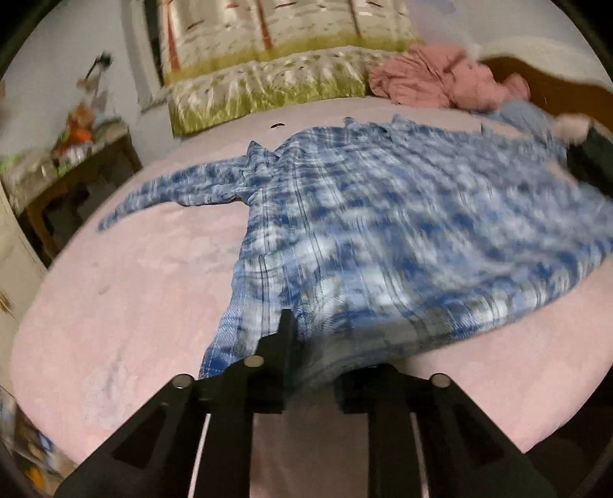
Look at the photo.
Q: Give me the range from the camera to pixel (363, 124).
A: around 527 mm
Q: Depth of pixel (190, 161) from the viewer?
A: around 624 mm
Q: Identify the one closer to the camera: pixel (261, 430) or pixel (306, 118).
A: pixel (261, 430)
Q: Which of pixel (125, 276) and pixel (261, 262) is at the greater distance from the camera?
A: pixel (125, 276)
Q: depth from camera for pixel (363, 385)
A: around 75 mm
Q: How far does pixel (363, 385) sit from pixel (306, 118)?
A: around 892 mm
